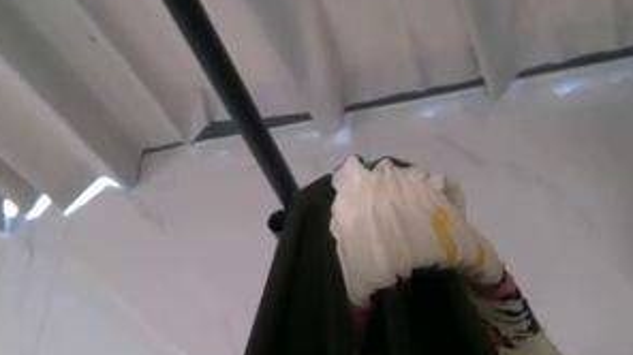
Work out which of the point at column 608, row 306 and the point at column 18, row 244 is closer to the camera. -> The point at column 608, row 306.
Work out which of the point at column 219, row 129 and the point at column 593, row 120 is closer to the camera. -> The point at column 593, row 120.
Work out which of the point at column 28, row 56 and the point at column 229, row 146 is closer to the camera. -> The point at column 28, row 56.
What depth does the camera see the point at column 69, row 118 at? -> 1.57m.
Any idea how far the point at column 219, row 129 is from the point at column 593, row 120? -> 0.85m.
